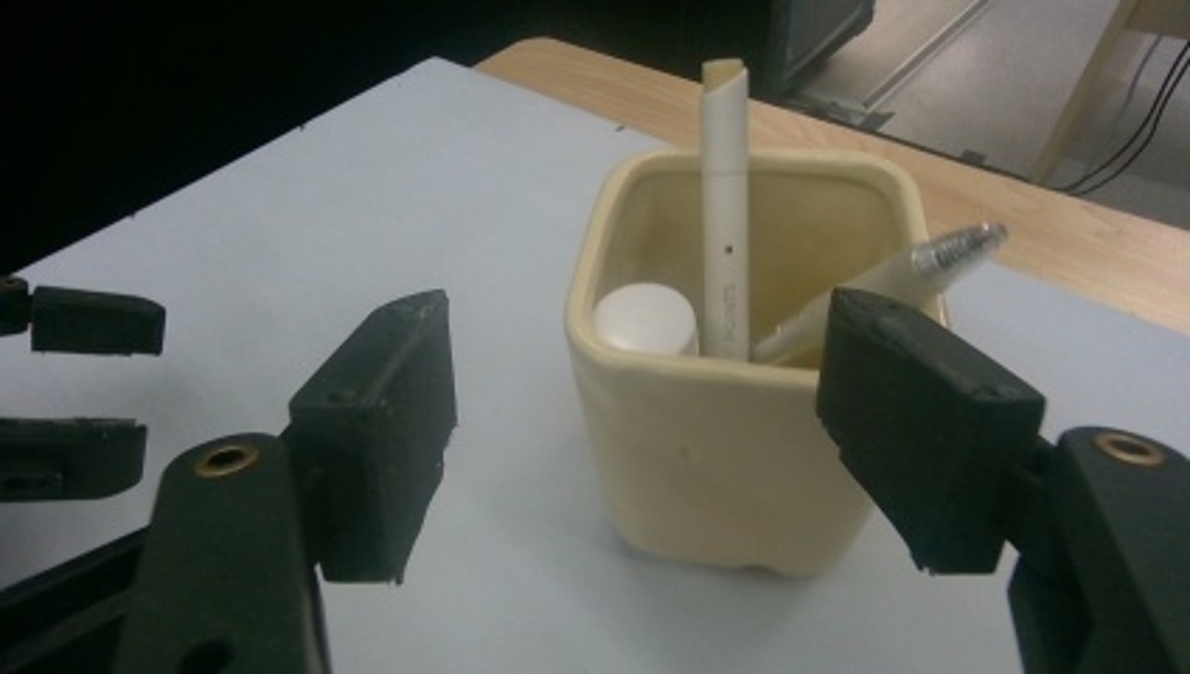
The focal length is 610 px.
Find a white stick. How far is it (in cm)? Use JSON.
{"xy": [728, 212], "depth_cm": 16.5}
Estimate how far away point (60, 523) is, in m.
0.243
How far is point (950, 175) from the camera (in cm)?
35.7
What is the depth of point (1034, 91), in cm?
156.9
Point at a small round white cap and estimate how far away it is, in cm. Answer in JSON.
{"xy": [641, 321], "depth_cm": 14.0}
